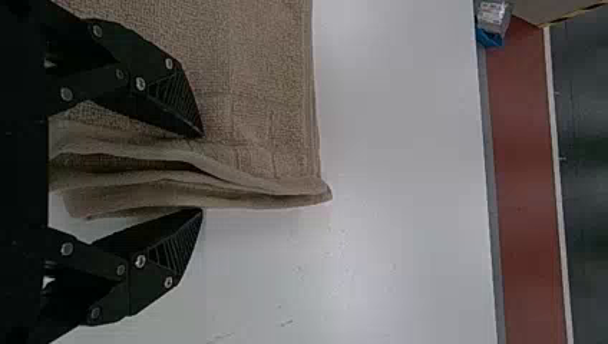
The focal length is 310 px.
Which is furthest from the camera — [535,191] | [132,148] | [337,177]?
[535,191]

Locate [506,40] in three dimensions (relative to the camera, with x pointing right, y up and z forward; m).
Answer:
(1.346, 0.883, 2.094)

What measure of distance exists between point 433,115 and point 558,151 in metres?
2.779

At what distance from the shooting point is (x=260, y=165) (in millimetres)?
206

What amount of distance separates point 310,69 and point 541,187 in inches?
102.22

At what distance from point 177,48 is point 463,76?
0.313m

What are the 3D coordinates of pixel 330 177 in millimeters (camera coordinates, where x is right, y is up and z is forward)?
(18, -5, 255)

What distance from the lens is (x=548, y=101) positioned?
2376 millimetres

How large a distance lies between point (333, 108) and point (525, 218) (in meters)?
2.326

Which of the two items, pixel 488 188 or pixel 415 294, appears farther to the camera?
pixel 488 188

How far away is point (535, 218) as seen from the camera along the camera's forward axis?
213.4 centimetres

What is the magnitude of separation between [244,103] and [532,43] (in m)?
2.858

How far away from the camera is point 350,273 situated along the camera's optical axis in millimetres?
258

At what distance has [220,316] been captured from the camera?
20.0 cm

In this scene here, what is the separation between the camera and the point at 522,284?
1.989 m

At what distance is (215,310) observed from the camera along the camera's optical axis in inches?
7.85

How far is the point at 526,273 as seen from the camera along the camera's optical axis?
2.028m

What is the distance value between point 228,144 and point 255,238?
0.069 meters

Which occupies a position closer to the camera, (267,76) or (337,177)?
(267,76)

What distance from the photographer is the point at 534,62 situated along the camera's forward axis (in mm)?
2292

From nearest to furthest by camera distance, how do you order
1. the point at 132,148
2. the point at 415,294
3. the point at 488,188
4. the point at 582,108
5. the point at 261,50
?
the point at 132,148
the point at 261,50
the point at 415,294
the point at 488,188
the point at 582,108

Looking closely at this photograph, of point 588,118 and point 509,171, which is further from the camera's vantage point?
point 588,118

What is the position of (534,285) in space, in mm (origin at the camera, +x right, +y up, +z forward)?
(1509, -772, 2063)
